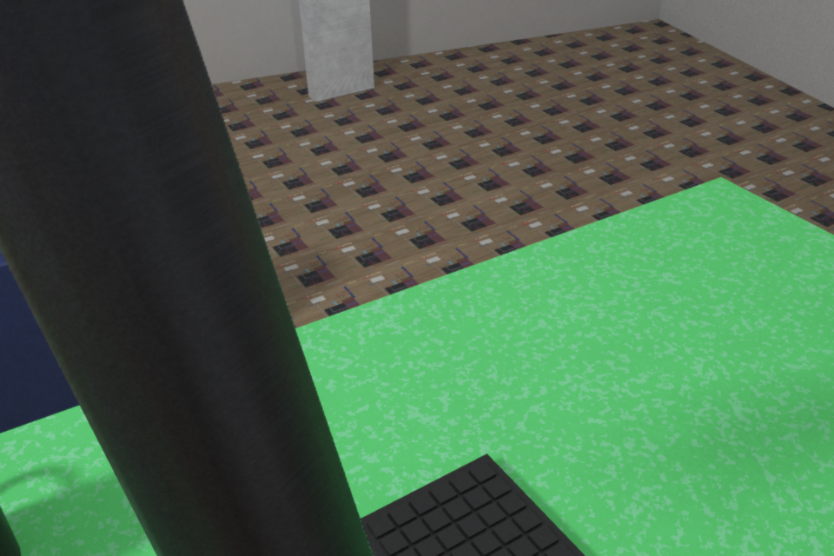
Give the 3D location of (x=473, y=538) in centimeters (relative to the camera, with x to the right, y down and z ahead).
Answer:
(4.2, 19.4, 61.3)

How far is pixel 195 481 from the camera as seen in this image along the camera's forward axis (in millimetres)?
201

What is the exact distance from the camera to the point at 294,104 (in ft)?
10.468

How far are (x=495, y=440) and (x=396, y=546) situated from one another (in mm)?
148

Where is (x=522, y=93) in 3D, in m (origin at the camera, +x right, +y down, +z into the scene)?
(0.415, -0.726, 3.229)

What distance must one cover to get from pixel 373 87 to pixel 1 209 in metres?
3.218

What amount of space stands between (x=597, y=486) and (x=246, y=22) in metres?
3.009

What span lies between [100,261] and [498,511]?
50.8 centimetres

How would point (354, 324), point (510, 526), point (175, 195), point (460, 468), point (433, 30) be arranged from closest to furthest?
point (175, 195) → point (510, 526) → point (460, 468) → point (354, 324) → point (433, 30)

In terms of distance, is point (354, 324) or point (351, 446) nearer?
point (351, 446)

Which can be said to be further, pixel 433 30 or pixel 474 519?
pixel 433 30

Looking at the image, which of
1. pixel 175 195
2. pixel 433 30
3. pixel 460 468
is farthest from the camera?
pixel 433 30

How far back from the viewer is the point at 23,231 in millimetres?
171

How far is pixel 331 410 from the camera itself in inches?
29.46

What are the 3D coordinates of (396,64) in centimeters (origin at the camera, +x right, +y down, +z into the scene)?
(-8.8, -91.5, 352.2)

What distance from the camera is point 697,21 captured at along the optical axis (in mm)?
3682

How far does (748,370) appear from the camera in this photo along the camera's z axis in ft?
2.557

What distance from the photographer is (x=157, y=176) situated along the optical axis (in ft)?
0.559

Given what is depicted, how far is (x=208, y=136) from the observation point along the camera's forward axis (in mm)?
182

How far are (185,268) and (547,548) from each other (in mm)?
492

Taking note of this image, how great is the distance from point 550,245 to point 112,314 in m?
0.822

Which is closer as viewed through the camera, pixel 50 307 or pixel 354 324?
pixel 50 307

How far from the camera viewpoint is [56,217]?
0.550ft
